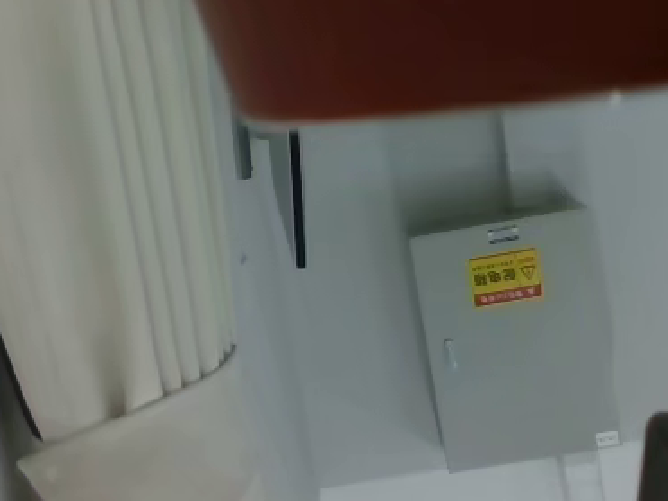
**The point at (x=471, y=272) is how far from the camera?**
approximately 337.9 cm

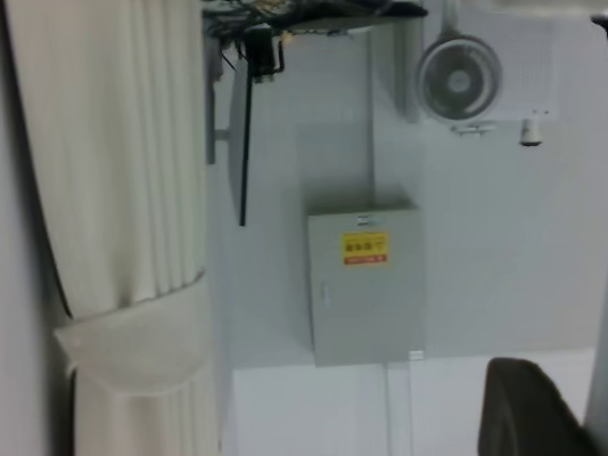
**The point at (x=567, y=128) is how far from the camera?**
approximately 329.9 cm

